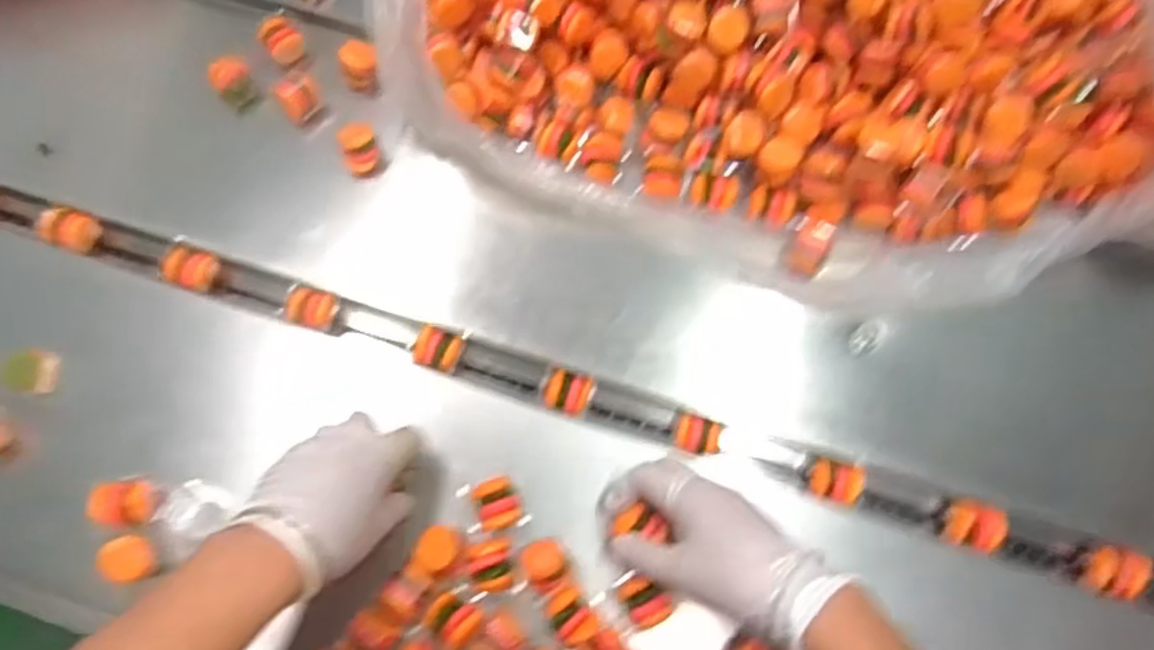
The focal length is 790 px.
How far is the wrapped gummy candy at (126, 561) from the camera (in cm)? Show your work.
Endpoints: (96, 559), (157, 559)
Actual span ≈ 4.0 cm
Span in pixels = 157 − 96 = 61 px
Depth = focal length × actual span ÷ span in pixels = 790 × 4.0 ÷ 61 = 51.8 cm
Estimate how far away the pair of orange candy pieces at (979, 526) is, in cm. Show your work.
Endpoints: (944, 516), (1008, 534)
Actual span ≈ 4.7 cm
Span in pixels = √((1008 − 944)² + (534 − 516)²) = 66 px
Depth = focal length × actual span ÷ span in pixels = 790 × 4.7 ÷ 66 = 56.3 cm
